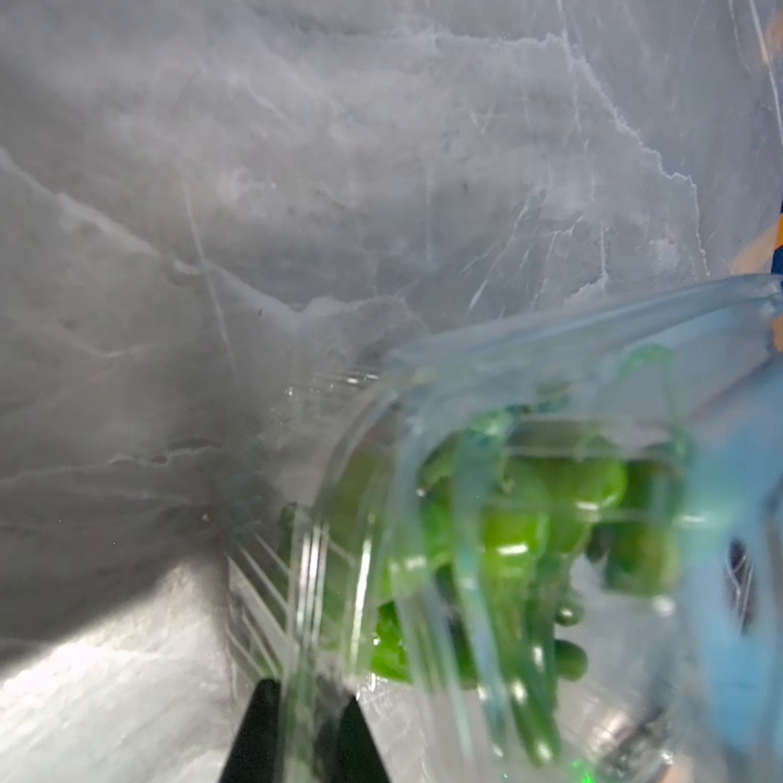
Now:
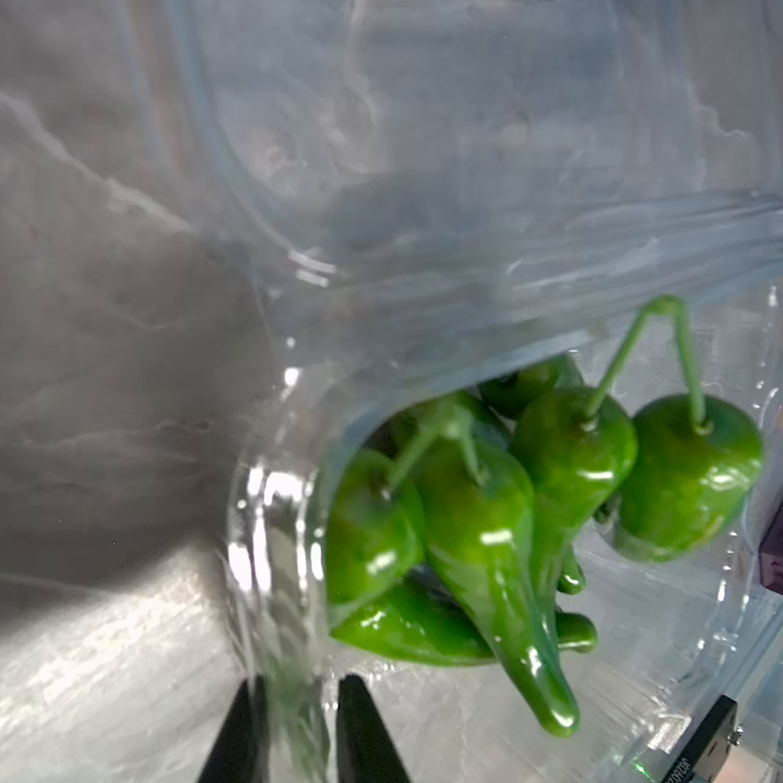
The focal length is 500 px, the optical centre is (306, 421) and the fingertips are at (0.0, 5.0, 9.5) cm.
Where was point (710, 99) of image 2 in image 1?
[654, 143]
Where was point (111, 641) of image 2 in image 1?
[52, 698]
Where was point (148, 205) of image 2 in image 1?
[105, 223]
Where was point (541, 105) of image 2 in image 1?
[504, 140]
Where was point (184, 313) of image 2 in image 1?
[142, 340]
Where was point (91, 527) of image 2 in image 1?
[33, 574]
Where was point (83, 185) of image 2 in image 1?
[31, 199]
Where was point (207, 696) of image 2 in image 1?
[159, 749]
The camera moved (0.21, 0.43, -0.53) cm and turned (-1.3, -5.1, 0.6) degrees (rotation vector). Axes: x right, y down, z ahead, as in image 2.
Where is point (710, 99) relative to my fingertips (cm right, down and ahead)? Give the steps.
In image 1: (654, 143)
Lens distortion: small
Corrected for the turn = (654, 143) rotated by (1.3, 5.1, -0.6) degrees = (727, 103)
Shift in x = 727 − 710 = 17 px
Pixels from centre = 727 − 306 = 421 px
Depth = (focal length × move right − pixels from centre × move ahead) / shift = (500 × 0.21 − 421 × (-0.53)) / 17 = (105 − (-223.13)) / 17 = 328.13 / 17 = 19.3 cm
Right of the camera ≈ 15.7 cm
Down from the camera ≈ -11.7 cm
From the fingertips = (right, down, depth) − fingertips = (15.7, -11.7, 19.3) − (0.0, 5.0, 9.5) = (15.7, -16.7, 9.8) cm
Between the fingers? no
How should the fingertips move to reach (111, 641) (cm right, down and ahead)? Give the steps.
In image 1: (52, 698)
Lens distortion: small
Corrected for the turn = (52, 698) rotated by (1.3, 5.1, -0.6) degrees = (111, 675)
Shift in y = 675 − 641 = 34 px
Pixels from centre = 675 − 421 = 254 px
Depth = (focal length × move down − pixels from centre × move ahead) / shift = (500 × 0.43 − 254 × (-0.53)) / 34 = (215 − (-134.62)) / 34 = 349.62 / 34 = 10.3 cm
Right of the camera ≈ -4.0 cm
Down from the camera ≈ 4.2 cm
From the fingertips = (right, down, depth) − fingertips = (-4.0, 4.2, 10.3) − (0.0, 5.0, 9.5) = (-4.0, -0.8, 0.8) cm
Between the fingers? maybe
